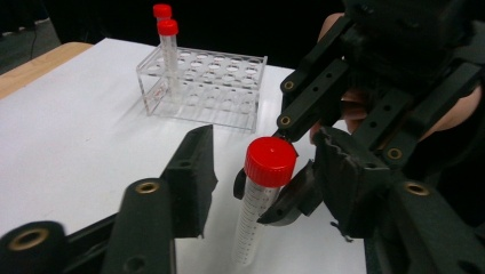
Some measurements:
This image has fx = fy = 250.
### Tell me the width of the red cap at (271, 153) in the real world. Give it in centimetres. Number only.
2.0

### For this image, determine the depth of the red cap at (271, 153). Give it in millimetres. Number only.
103

